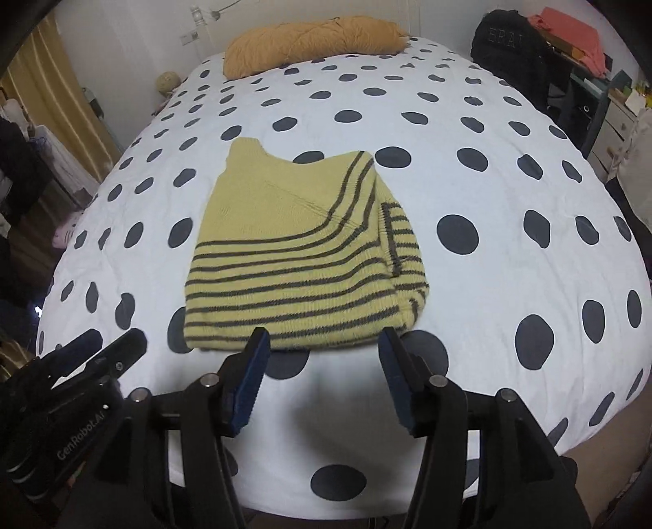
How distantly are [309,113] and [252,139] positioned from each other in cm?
15.6

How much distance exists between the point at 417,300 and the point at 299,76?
0.865 metres

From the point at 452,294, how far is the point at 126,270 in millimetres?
505

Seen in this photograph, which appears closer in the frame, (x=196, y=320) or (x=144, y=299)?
(x=196, y=320)

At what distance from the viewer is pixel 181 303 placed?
0.972 ft

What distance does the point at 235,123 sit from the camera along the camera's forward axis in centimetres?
54.7

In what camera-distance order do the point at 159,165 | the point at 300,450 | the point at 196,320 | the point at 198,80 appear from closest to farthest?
the point at 300,450 < the point at 196,320 < the point at 159,165 < the point at 198,80

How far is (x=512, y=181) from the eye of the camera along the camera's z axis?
310mm

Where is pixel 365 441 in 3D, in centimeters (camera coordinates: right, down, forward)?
(4.0, 16.1, 19.2)

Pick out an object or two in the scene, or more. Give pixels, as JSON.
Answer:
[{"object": "black bag", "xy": [507, 38]}]

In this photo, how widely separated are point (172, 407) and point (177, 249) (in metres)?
0.342

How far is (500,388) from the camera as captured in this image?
0.182 m

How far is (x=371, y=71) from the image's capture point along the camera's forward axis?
2.074ft

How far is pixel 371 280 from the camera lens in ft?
0.737

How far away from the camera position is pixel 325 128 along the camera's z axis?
445 millimetres

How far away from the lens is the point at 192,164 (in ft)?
1.565

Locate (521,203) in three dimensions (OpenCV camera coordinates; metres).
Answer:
(0.306, -0.101, 0.286)

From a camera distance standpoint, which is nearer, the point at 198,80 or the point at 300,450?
the point at 300,450
